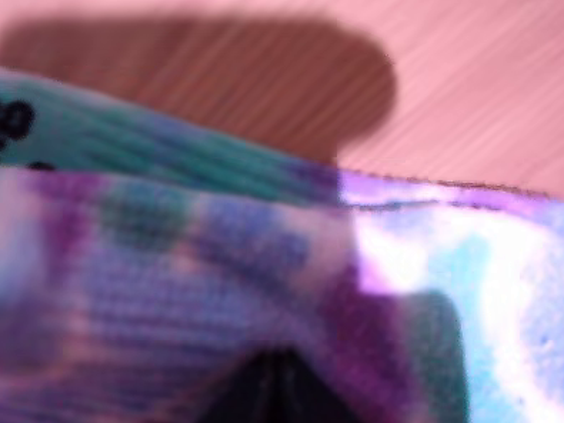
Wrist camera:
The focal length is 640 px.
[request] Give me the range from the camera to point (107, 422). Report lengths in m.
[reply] Approx. 0.127 metres
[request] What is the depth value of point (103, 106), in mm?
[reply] Approx. 137 millimetres
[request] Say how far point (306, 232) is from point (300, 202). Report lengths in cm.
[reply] Approx. 0.9 centimetres
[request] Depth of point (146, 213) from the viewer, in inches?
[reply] Approx. 5.1 inches
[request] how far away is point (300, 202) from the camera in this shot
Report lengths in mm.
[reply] Approx. 137 millimetres
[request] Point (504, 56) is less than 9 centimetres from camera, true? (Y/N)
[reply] N
